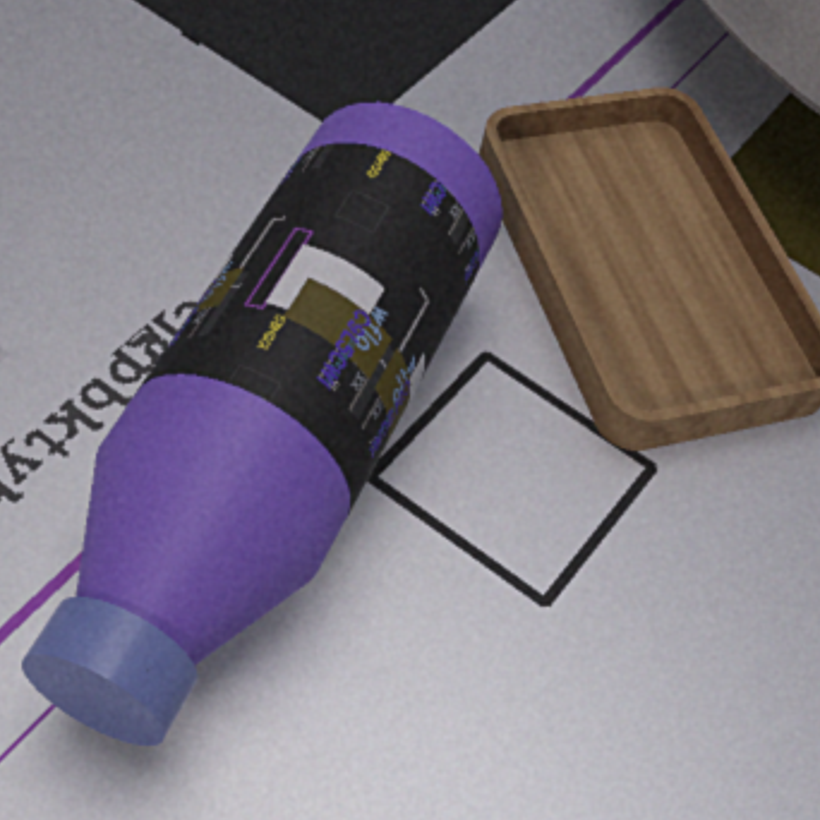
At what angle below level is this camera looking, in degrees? 54 deg
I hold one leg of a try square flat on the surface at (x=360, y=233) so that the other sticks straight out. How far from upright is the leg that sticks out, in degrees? 8 deg
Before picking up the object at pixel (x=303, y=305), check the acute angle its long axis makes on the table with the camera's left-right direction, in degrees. 67 deg
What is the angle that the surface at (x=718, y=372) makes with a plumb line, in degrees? 90 deg
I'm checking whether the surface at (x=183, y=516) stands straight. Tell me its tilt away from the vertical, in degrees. 67 deg
